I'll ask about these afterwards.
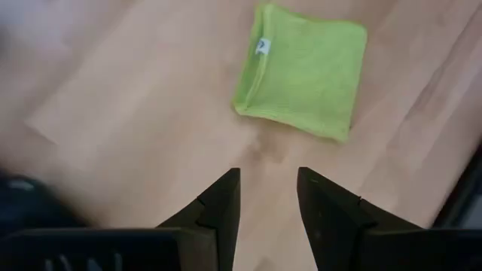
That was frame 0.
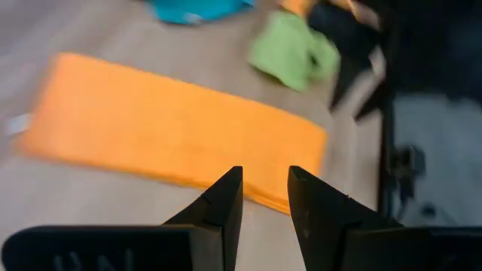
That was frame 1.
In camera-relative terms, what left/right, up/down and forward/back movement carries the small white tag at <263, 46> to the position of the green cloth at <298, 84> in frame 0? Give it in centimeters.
4.5 to the right, 4.5 down, 0.8 forward
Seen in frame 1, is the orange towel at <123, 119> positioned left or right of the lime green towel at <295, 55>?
left
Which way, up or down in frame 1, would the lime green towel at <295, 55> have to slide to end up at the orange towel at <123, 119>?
down
